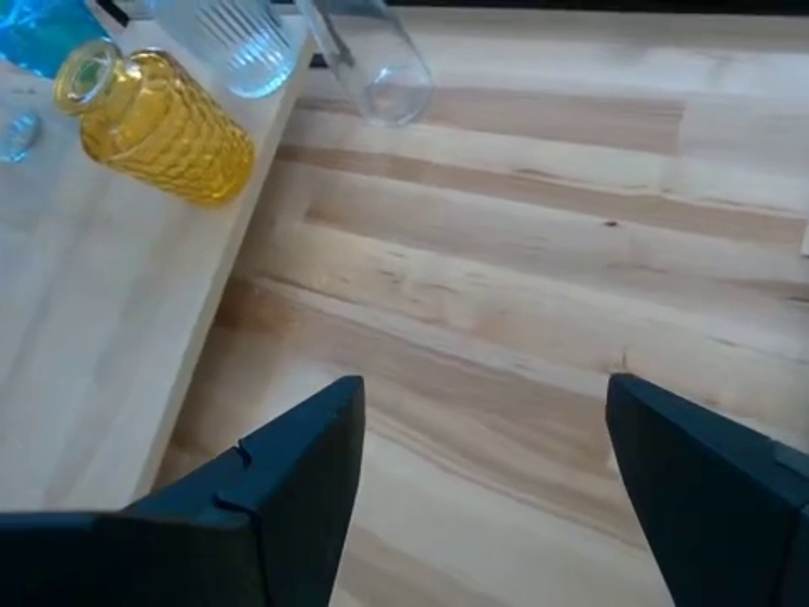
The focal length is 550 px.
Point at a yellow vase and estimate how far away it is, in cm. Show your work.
Location: (159, 134)
Edge pixels: (131, 176), (179, 65)
Apparent size = √((179 − 131)² + (176 − 65)²) = 121 px
True size ≈ 6.9 cm
Depth = focal length × true size ÷ apparent size = 550 × 6.9 ÷ 121 = 31.4 cm
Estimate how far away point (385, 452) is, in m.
0.326
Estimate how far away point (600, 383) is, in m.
0.297
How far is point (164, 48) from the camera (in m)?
0.429
